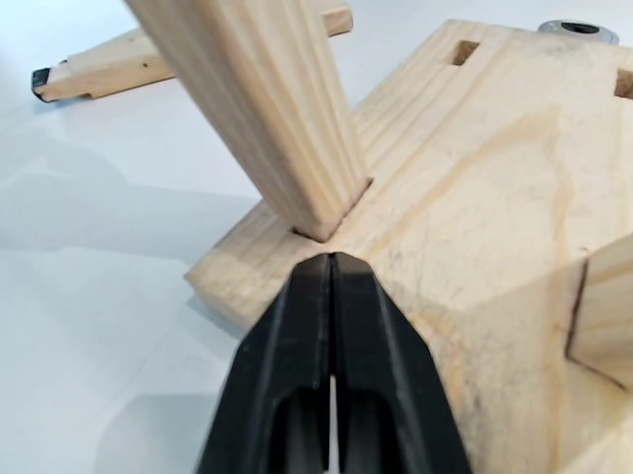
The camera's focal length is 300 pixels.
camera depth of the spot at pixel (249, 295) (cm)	9.9
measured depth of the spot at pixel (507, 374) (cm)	7.7
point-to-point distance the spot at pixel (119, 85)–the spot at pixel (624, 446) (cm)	33.4
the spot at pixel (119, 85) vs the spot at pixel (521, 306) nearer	spot at pixel (521, 306)
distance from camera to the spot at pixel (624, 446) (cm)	6.5
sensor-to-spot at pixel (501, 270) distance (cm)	9.4
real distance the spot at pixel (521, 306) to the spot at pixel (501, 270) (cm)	1.2
